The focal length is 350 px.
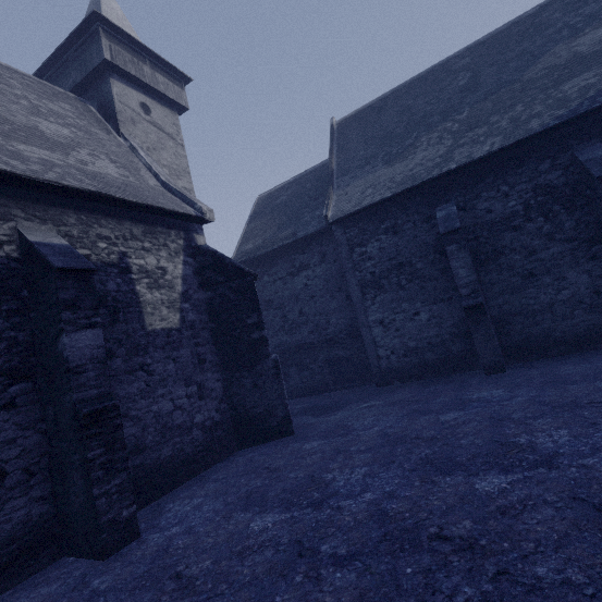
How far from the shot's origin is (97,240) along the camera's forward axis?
8204mm

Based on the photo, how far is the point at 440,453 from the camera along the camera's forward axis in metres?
6.08

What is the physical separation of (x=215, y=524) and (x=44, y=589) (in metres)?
2.41

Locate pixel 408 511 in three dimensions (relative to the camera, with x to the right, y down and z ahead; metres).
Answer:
(1.42, 2.74, 4.59)

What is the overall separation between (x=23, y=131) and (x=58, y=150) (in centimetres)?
78

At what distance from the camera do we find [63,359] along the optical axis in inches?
242

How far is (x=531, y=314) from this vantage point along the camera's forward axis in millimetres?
11046

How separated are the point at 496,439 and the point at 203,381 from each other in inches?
278

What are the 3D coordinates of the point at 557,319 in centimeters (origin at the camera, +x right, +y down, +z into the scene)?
(813, 57, 1070)

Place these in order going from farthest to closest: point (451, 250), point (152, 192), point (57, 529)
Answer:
1. point (451, 250)
2. point (152, 192)
3. point (57, 529)

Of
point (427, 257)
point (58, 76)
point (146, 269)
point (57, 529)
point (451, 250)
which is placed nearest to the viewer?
point (57, 529)

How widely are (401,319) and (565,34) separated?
1201 cm

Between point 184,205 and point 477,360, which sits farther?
point 477,360

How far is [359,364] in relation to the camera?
1500 cm

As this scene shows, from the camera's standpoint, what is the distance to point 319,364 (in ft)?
52.2

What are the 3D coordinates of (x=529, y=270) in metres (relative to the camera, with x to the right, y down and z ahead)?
(7.48, -1.00, 11.03)

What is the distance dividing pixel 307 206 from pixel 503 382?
11.5 m

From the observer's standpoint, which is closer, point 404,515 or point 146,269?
point 404,515

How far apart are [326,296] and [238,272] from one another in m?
5.92

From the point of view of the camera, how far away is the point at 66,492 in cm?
616

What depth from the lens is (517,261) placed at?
36.7 feet

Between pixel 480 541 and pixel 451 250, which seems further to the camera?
pixel 451 250

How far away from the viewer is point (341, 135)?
17445 mm
